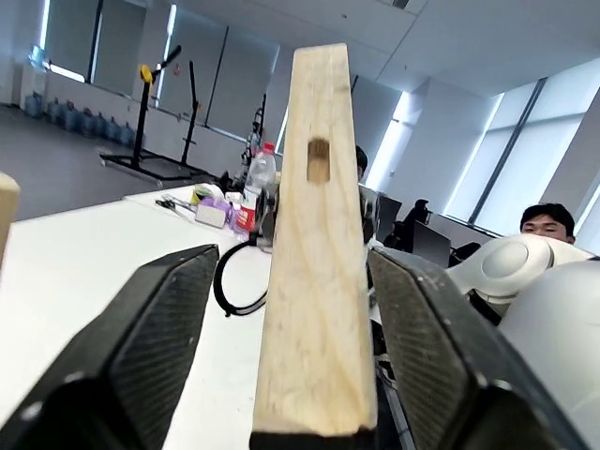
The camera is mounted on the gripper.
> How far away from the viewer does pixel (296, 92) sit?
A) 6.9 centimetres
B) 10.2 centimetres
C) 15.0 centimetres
C) 15.0 centimetres
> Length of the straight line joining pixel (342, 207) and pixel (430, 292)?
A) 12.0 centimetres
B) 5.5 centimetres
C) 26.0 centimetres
B) 5.5 centimetres
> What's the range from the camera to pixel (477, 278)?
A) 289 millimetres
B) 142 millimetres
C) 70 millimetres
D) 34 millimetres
A) 289 millimetres
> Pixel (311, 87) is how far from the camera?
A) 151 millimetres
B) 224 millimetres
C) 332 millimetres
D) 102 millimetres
A) 151 millimetres
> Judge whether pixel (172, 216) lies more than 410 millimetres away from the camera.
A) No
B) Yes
B) Yes
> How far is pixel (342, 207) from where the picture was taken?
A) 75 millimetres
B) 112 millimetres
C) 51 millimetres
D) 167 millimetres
B) 112 millimetres
